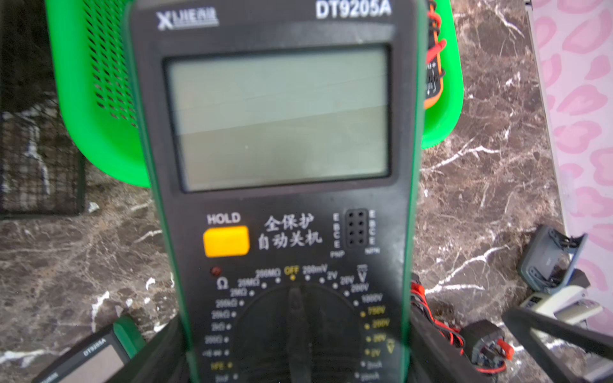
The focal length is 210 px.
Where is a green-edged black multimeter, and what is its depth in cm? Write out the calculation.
Pixel: (279, 91)
Edge pixels: (153, 191), (415, 191)
Apparent size = 415 − 153 = 262 px
Real size ≈ 7.1 cm
Distance from the camera = focal length × real size ÷ apparent size = 210 × 7.1 ÷ 262 = 5.7 cm
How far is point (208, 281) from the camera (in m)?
0.06
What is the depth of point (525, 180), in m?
0.39
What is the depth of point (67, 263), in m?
0.23
